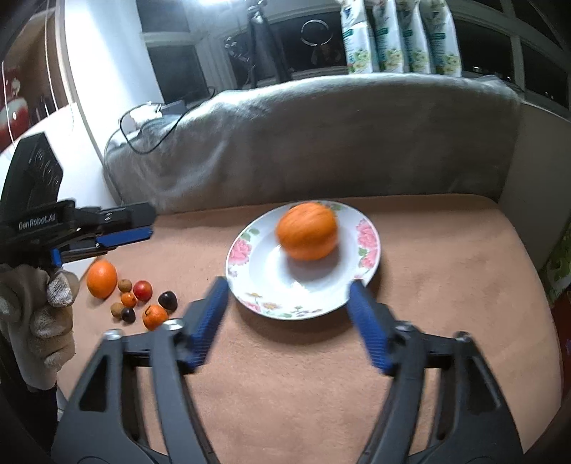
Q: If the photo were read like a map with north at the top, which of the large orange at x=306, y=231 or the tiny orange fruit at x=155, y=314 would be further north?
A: the large orange
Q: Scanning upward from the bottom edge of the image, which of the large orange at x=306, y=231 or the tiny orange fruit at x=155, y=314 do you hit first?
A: the tiny orange fruit
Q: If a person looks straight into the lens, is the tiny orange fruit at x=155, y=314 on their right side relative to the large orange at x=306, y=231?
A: yes
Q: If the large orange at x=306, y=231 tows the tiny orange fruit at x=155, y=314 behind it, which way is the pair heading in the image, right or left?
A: right
